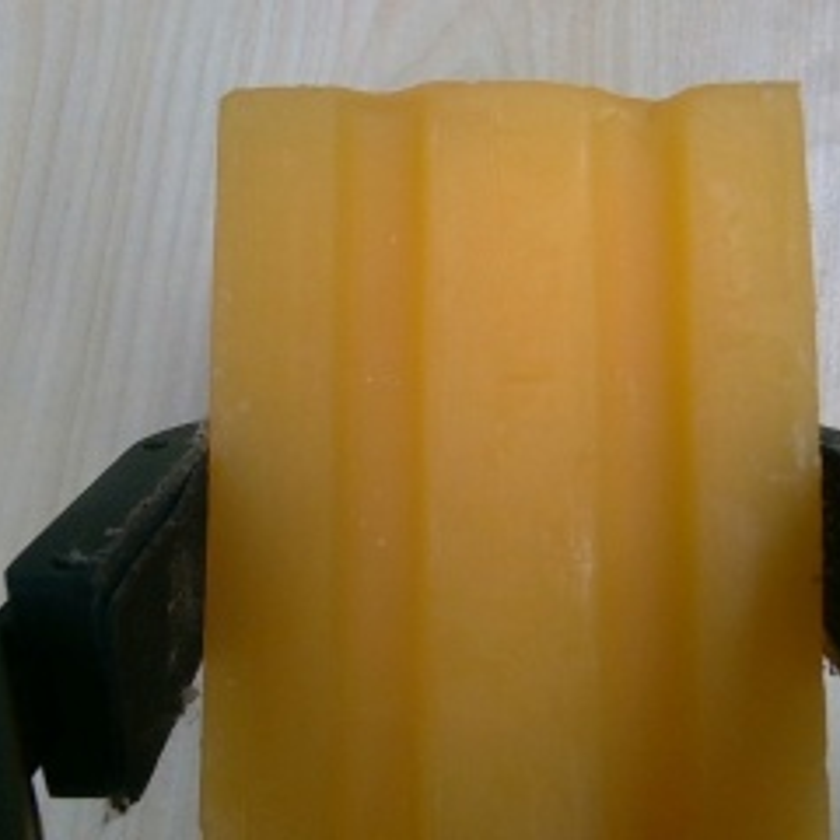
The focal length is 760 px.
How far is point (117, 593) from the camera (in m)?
0.066
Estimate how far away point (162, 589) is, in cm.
7.5
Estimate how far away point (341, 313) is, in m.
0.079
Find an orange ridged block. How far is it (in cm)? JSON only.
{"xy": [512, 586], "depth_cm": 7.5}
